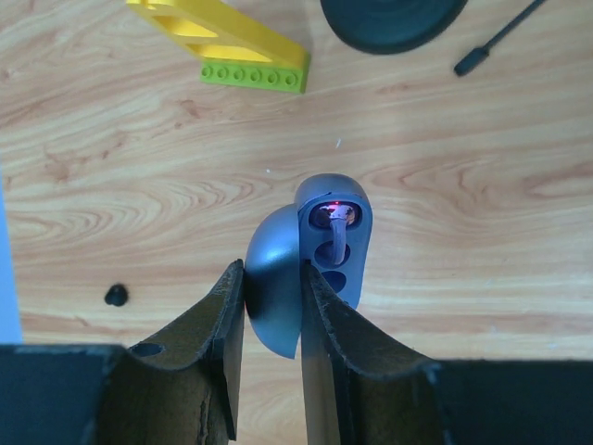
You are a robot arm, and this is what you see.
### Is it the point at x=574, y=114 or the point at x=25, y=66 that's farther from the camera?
the point at x=25, y=66

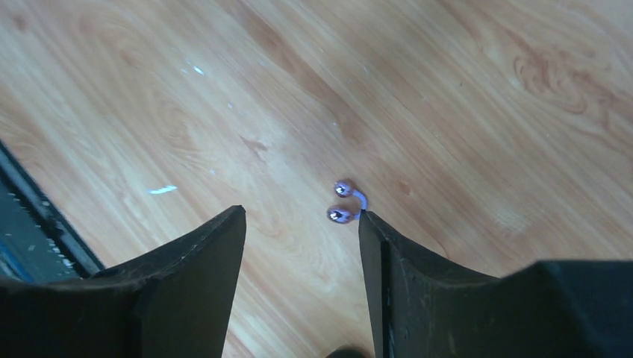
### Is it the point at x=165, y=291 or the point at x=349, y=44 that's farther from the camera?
the point at x=349, y=44

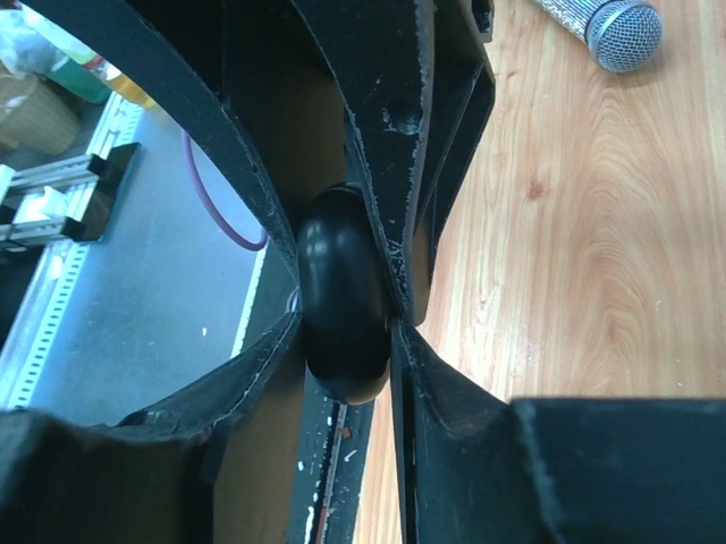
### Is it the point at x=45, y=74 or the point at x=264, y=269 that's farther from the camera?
the point at x=45, y=74

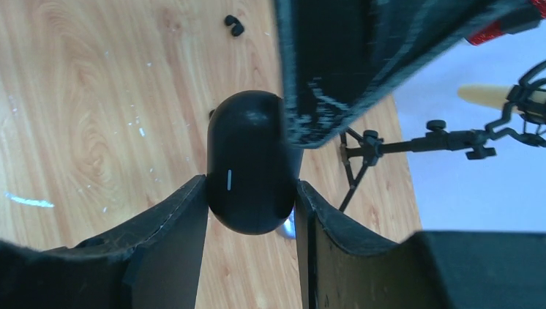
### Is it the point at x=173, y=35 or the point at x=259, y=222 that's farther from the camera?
the point at x=173, y=35

